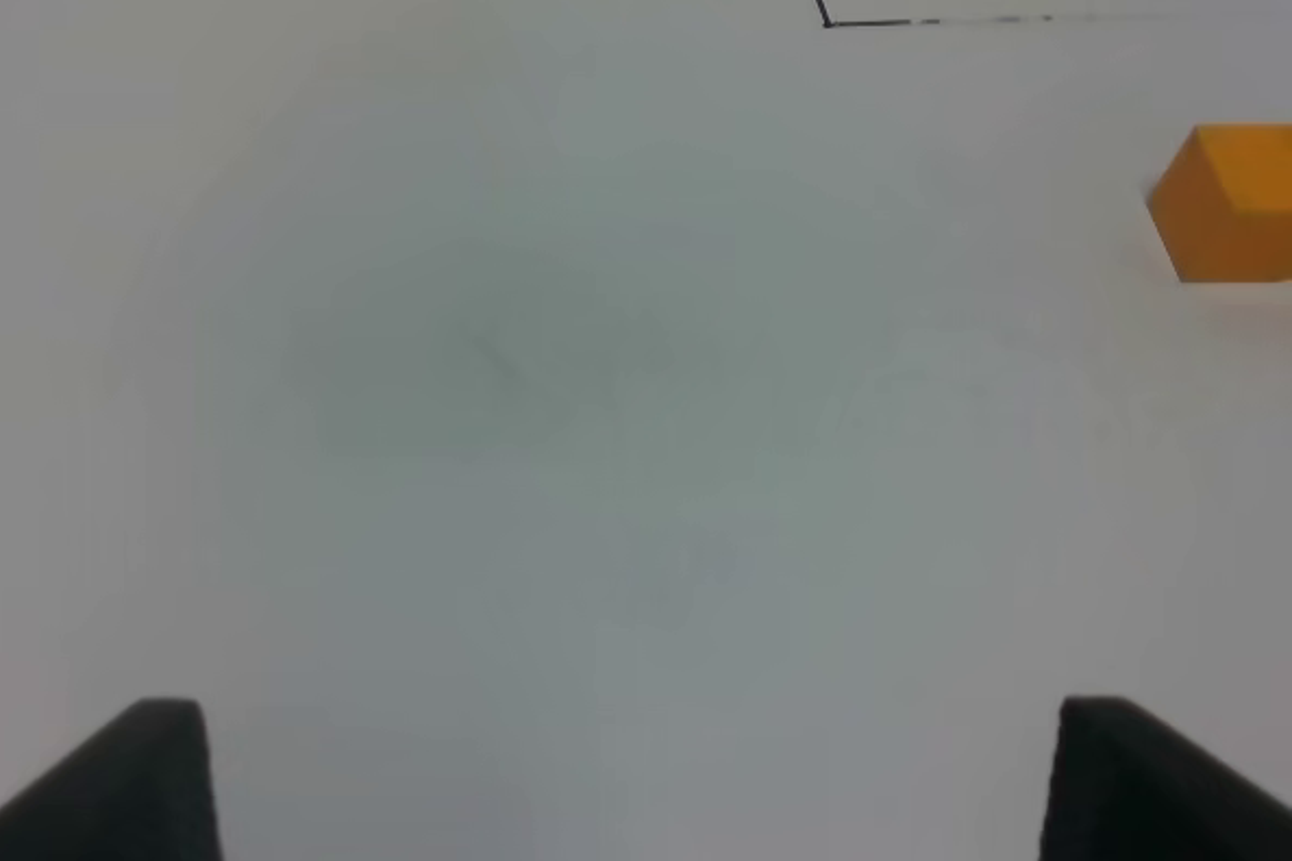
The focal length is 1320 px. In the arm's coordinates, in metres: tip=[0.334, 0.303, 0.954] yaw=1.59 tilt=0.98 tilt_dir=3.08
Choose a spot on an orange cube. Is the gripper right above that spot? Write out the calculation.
Orange cube: at (1227, 209)
Spot straight below the gripper: below the picture
Gap right in the picture ≈ 0.222 m
Gap up in the picture ≈ 0.248 m
Picture right, in the arm's axes = (cos(yaw), sin(yaw)) = (cos(1.59), sin(1.59)) = (-0.019, 1.000)
Picture up, in the arm's axes = (-sin(yaw), cos(yaw)) = (-1.000, -0.019)
Move = gap right * picture right + gap up * picture up = 0.222 * (-0.019, 1.000) + 0.248 * (-1.000, -0.019) = (-0.252, 0.217) m
New position = tip + move = (0.334, 0.303) + (-0.252, 0.217) = (0.082, 0.520) m
Length of the move = sqrt((-0.252)^2 + 0.217^2) = 0.333 m
Lined up (within 0.02 m)? 0.333 >= 0.02, so no
